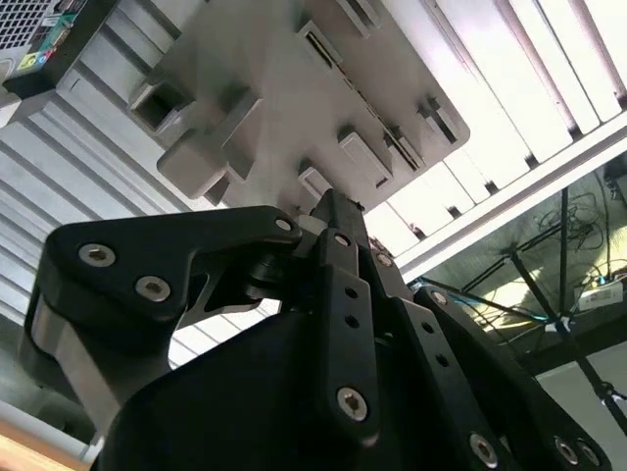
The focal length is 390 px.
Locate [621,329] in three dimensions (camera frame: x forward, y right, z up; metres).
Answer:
(1.498, 1.209, -0.377)

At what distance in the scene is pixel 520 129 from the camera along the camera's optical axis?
1.085ft

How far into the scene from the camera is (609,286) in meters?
1.401

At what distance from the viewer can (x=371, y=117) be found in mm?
323

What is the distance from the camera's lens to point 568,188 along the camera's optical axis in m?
1.231

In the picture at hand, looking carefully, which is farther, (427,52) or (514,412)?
(427,52)

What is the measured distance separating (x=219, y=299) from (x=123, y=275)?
3.7 centimetres

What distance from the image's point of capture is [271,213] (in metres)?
0.119

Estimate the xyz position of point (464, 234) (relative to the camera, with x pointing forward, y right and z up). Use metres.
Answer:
(0.388, 0.153, -0.001)

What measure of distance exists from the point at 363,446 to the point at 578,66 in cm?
35.6

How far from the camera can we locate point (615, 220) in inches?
50.60

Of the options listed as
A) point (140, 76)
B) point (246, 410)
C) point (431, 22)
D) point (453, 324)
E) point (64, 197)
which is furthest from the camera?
point (64, 197)

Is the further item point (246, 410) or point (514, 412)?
point (514, 412)

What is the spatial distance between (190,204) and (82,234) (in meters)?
0.317

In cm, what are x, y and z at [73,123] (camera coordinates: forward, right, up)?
(34.4, -21.3, 9.8)

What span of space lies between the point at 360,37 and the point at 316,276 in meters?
0.251

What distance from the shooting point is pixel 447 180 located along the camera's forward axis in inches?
14.11

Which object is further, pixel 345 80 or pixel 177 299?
pixel 345 80

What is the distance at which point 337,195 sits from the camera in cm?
16.8

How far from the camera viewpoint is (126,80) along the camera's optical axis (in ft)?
1.061

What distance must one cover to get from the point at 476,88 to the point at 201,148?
0.234 meters

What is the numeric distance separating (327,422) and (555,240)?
1.509m

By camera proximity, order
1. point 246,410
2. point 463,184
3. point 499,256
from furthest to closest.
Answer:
point 499,256
point 463,184
point 246,410
